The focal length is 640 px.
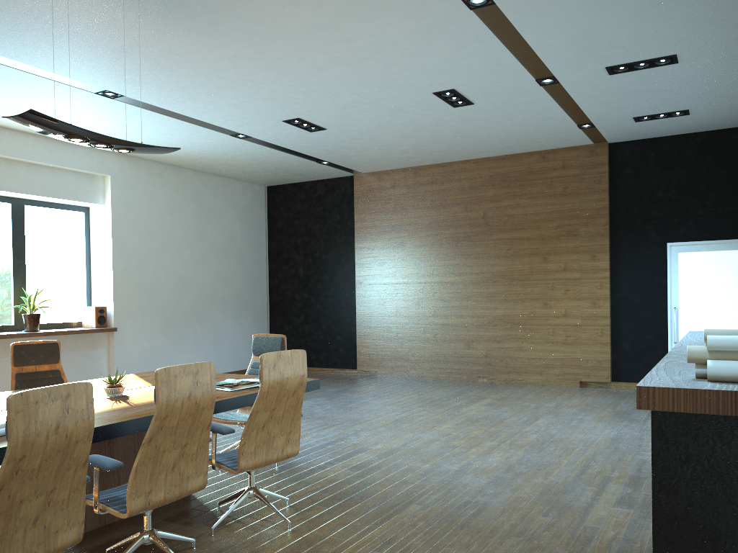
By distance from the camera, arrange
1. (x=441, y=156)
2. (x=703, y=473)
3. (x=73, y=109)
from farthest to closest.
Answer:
(x=441, y=156) → (x=73, y=109) → (x=703, y=473)

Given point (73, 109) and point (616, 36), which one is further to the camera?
point (73, 109)

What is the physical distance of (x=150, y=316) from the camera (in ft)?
33.7

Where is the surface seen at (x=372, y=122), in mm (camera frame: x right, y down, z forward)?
(42, -2381, 8257)

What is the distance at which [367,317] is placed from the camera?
38.2ft

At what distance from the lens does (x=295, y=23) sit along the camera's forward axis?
5.25 metres

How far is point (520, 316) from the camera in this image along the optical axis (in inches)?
404

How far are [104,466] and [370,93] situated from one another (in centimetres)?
527

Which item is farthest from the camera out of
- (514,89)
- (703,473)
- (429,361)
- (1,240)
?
(429,361)

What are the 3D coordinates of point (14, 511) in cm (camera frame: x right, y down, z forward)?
(-136, 79, 245)

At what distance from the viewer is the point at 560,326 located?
9956 millimetres

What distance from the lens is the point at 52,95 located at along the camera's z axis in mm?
6976

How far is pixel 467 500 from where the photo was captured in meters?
4.51

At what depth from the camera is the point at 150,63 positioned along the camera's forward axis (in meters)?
6.08

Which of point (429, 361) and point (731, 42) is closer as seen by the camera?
point (731, 42)

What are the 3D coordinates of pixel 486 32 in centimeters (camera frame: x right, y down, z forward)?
(101, -236, 551)

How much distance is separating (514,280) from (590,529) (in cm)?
670

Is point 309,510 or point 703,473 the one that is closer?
point 703,473

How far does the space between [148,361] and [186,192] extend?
296cm

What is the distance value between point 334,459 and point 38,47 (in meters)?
4.51

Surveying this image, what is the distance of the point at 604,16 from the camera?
523 centimetres

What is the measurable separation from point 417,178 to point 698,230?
4.49 meters

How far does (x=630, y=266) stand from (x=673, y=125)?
2.07 meters
